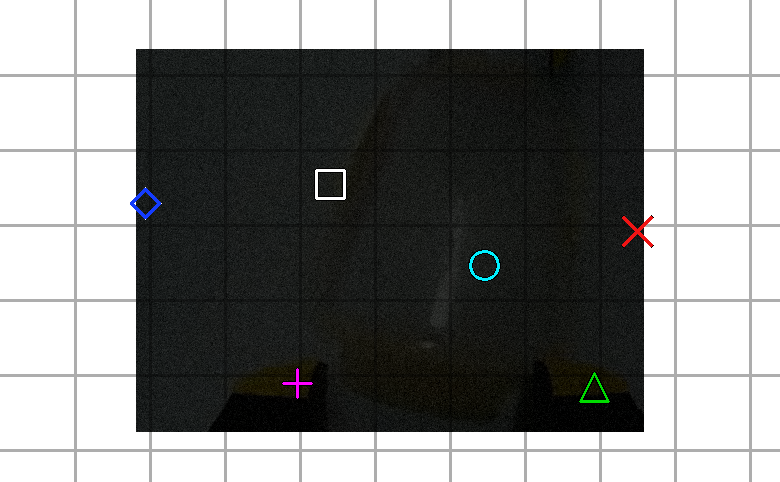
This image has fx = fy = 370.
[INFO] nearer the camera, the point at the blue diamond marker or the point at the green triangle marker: point at the green triangle marker
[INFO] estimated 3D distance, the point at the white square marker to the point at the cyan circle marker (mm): 89
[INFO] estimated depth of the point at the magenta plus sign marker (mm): 96
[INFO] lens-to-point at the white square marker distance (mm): 192
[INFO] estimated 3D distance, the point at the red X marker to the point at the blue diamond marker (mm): 288
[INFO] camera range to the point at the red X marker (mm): 159
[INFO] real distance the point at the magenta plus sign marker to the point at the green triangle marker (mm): 81
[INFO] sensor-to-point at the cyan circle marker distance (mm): 161
